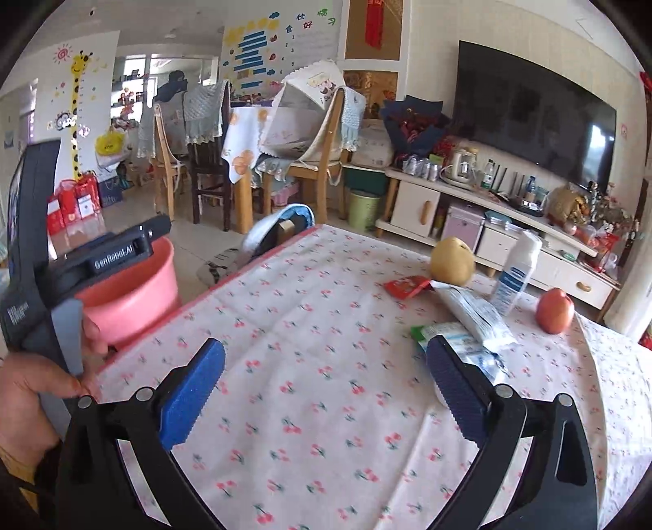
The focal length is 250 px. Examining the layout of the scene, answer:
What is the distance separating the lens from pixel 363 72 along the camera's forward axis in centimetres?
137.6

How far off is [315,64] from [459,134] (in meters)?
0.961

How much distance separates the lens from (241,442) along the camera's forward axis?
0.550 ft

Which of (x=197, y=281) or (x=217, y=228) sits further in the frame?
(x=217, y=228)

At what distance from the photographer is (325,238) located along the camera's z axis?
0.507m

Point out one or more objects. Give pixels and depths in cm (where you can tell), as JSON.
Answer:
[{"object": "white bottle", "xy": [516, 273], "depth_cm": 30.6}, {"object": "white-blue packet", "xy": [475, 314], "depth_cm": 29.4}, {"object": "red apple", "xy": [554, 310]}, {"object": "green-edged wrapper", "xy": [444, 332]}, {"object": "cherry-print tablecloth", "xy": [310, 326], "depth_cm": 29.8}, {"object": "yellow pear", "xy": [452, 261], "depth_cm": 36.7}]

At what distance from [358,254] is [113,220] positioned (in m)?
2.509

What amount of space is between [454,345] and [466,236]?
1.213 metres

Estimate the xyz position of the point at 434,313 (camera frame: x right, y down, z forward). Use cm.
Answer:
(15.3, 6.3, 33.6)

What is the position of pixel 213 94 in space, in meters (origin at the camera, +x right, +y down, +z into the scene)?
(-0.615, -0.941, 1.003)

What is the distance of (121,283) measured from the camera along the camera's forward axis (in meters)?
0.359

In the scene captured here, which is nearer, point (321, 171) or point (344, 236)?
point (344, 236)

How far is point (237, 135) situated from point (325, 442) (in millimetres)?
1396

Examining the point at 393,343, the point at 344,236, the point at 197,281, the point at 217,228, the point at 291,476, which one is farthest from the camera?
the point at 217,228

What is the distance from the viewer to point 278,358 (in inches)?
9.92

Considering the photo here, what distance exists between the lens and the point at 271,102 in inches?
44.89

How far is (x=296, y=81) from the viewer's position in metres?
1.015

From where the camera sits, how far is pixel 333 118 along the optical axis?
1.174m
